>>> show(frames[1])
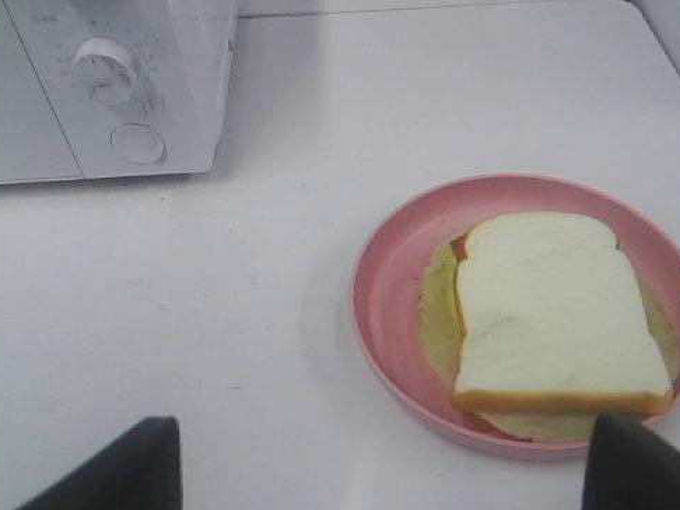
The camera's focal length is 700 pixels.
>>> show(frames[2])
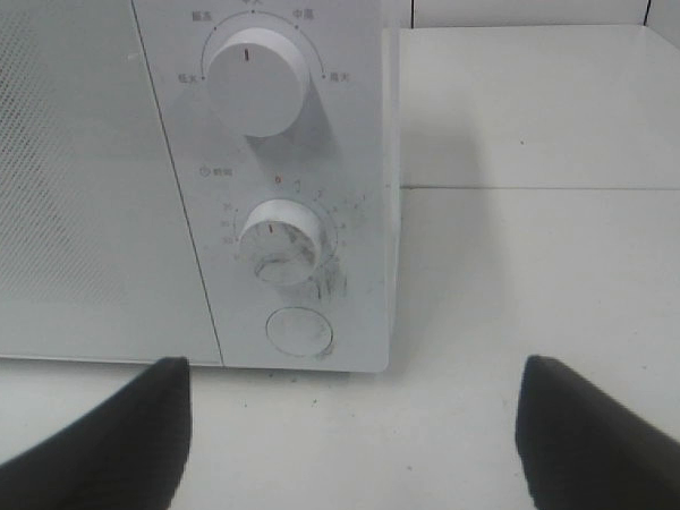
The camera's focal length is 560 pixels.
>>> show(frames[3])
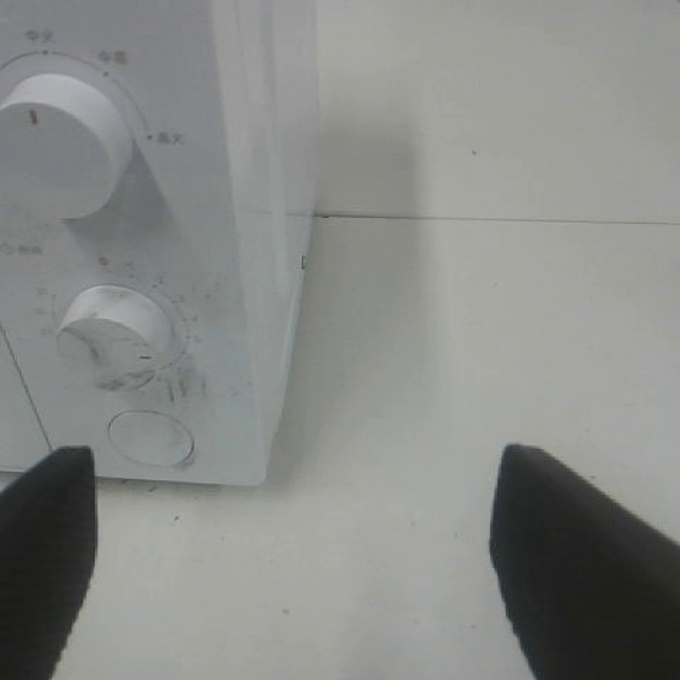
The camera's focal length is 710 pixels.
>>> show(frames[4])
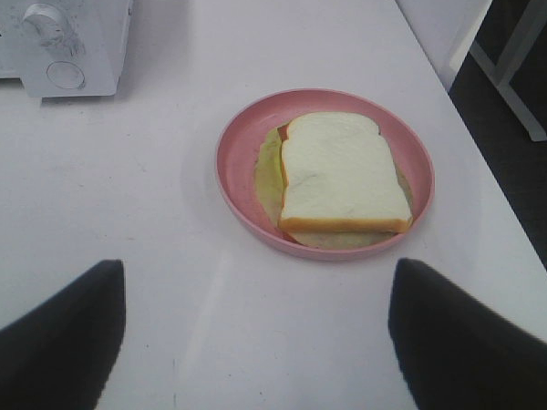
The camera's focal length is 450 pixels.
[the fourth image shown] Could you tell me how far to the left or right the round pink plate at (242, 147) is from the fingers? Around 1.0 centimetres left.
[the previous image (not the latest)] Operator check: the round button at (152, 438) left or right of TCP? The round button at (152, 438)? left.
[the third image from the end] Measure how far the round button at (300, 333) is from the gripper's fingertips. approx 18.0 centimetres
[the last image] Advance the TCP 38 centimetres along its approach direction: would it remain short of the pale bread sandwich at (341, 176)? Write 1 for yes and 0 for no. 0
